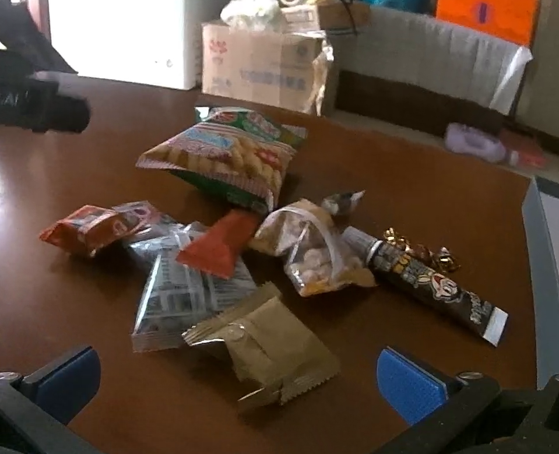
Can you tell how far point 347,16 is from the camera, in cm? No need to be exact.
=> Around 145 centimeters
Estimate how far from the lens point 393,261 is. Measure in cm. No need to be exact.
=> Around 28 centimeters
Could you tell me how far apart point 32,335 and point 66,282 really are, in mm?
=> Around 49 millimeters
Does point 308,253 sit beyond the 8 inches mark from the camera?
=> Yes
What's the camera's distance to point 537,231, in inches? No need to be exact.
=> Around 13 inches
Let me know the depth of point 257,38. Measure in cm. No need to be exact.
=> Around 150 centimeters
